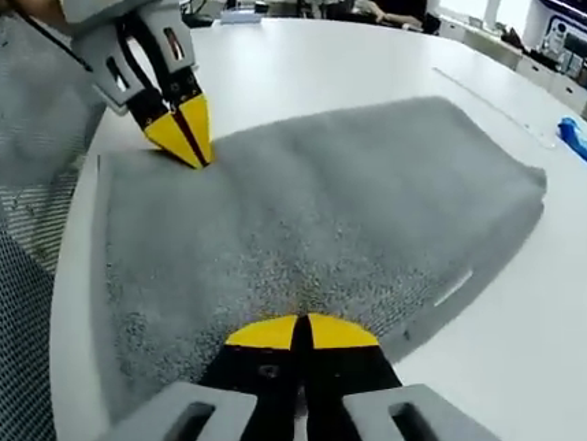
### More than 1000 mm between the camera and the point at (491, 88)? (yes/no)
no

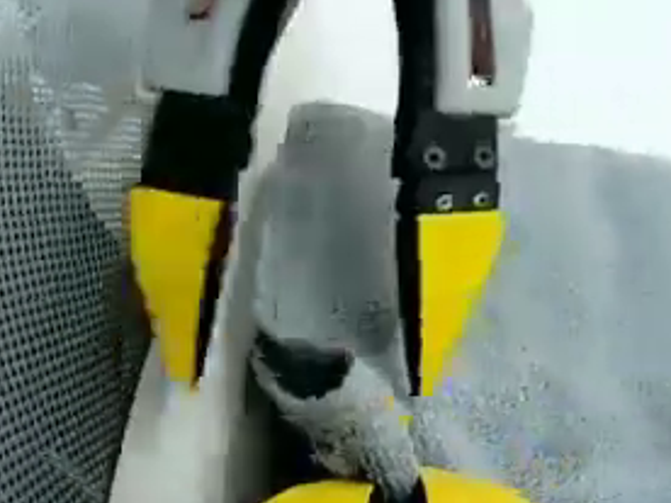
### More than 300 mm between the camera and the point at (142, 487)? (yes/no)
no

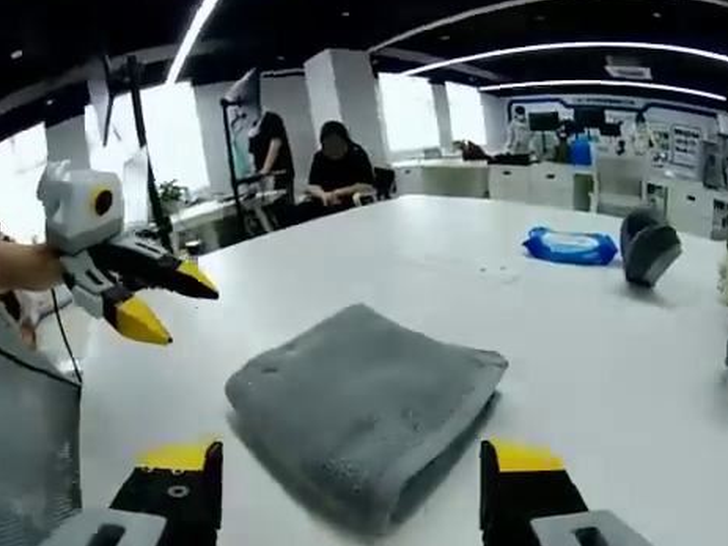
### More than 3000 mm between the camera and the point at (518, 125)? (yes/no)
yes

